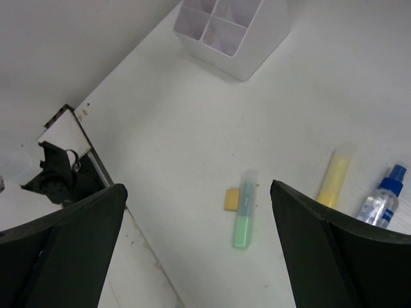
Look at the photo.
How far away from the fingertips is the bottle at (380,200)? Answer: The bottle at (380,200) sits 0.266 metres from the gripper's fingertips.
